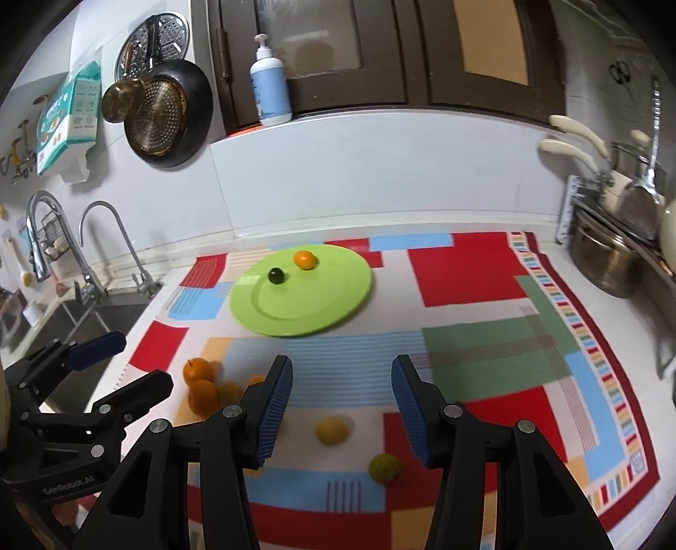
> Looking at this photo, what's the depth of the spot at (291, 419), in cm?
23.7
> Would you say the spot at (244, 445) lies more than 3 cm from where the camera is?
Yes
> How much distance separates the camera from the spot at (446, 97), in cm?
36.5
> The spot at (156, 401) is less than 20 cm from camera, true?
Yes
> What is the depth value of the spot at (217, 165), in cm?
41.0
